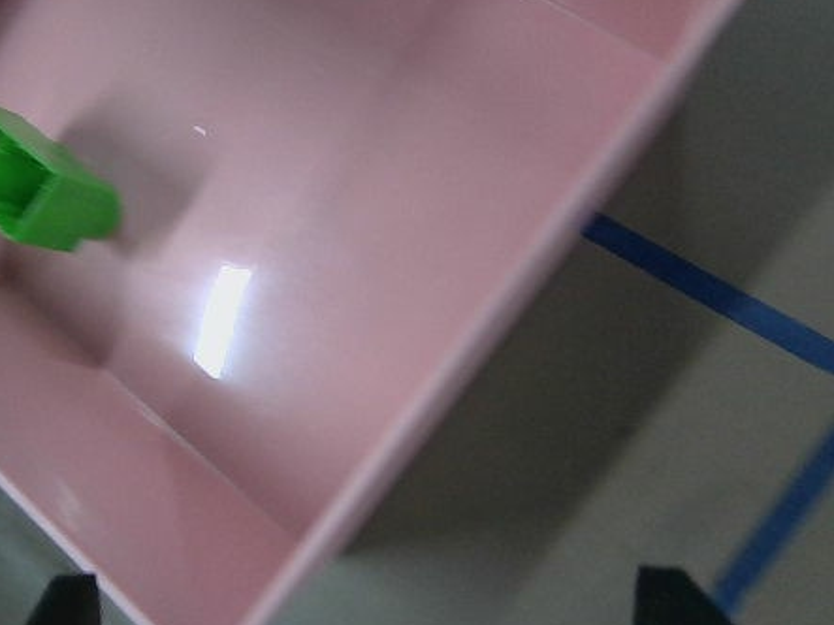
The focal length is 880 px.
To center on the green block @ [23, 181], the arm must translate left.
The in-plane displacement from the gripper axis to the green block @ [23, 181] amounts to 4.8 inches left and 2.9 inches up.
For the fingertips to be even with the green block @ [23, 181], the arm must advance 7.8 inches.
